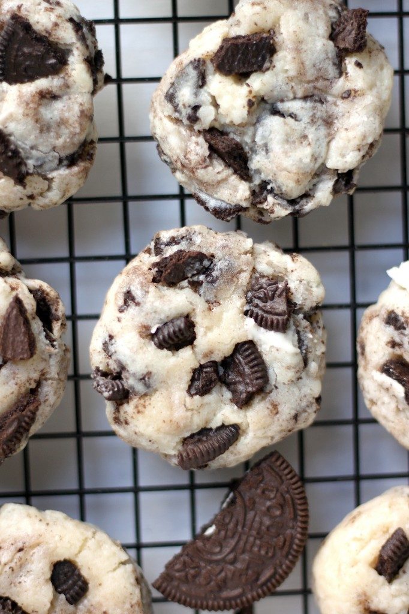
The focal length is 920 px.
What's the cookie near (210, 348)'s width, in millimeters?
58 millimeters
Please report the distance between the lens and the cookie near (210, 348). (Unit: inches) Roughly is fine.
9 inches
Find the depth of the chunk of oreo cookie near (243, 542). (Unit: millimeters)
229 millimeters
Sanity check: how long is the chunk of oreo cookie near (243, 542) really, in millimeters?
42 millimeters
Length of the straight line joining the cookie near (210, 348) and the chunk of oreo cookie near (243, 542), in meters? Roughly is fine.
0.05 meters
